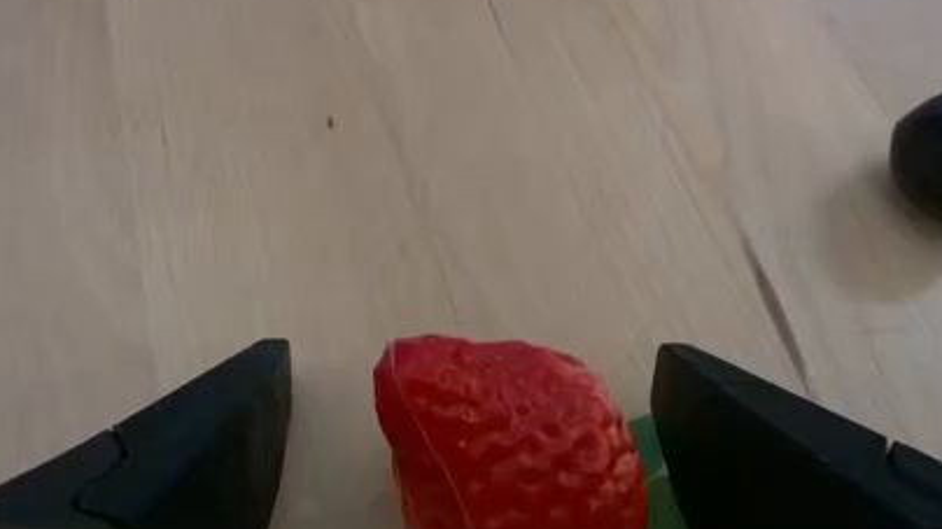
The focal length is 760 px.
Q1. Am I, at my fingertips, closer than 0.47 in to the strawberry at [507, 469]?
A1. No

